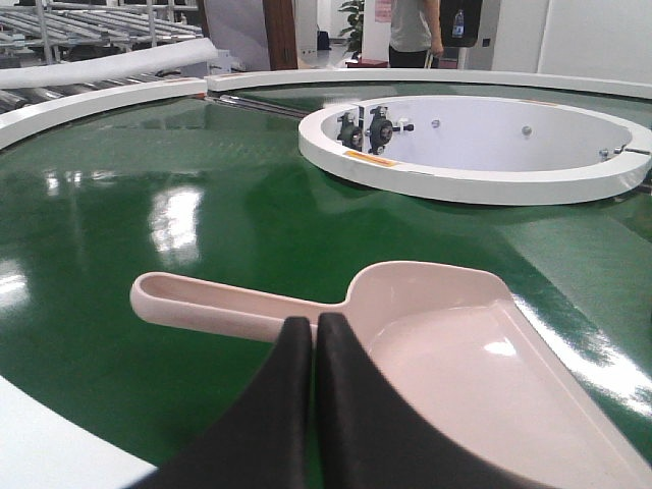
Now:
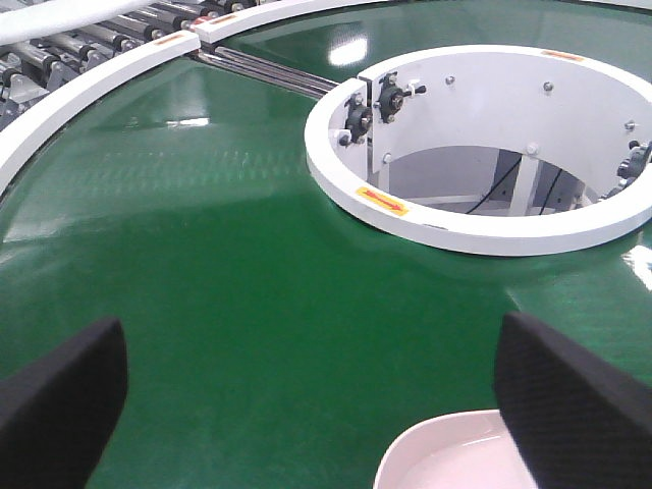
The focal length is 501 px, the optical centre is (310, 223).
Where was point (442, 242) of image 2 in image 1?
[427, 192]
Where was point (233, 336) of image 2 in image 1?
[211, 240]
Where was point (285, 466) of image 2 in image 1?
hidden
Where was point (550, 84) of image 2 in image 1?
[529, 128]
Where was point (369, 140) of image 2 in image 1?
hidden
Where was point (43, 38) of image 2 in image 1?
[60, 88]
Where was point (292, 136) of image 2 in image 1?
[287, 138]
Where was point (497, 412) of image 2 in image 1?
[482, 272]
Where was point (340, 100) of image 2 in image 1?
[333, 113]
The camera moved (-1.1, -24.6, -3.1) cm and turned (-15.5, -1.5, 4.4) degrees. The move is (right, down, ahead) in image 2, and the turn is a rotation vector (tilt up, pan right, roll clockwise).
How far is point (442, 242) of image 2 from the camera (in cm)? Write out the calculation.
Match in image 1: (427, 192)
Lens distortion: small
Without the rotation = (427, 192) rotated by (15.5, 1.5, -4.4) degrees = (440, 39)
Shift in y = 39 - 242 = -203 px
Pixels from centre = 39 - 223 = -184 px
Depth = (focal length * move down - pixels from centre * move ahead) / shift = (501 * (-24.6) - (-184) * (-3.1)) / (-203) = (-12324.6 - 570.4) / (-203) = -12895 / (-203) = 63.5 cm
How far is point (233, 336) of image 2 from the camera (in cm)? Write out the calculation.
Match in image 1: (211, 240)
Lens distortion: small
Without the rotation = (211, 240) rotated by (15.5, 1.5, -4.4) degrees = (219, 110)
Shift in y = 110 - 336 = -226 px
Pixels from centre = 110 - 223 = -113 px
Depth = (focal length * move down - pixels from centre * move ahead) / shift = (501 * (-24.6) - (-113) * (-3.1)) / (-226) = (-12324.6 - 350.3) / (-226) = -12674.9 / (-226) = 56.1 cm
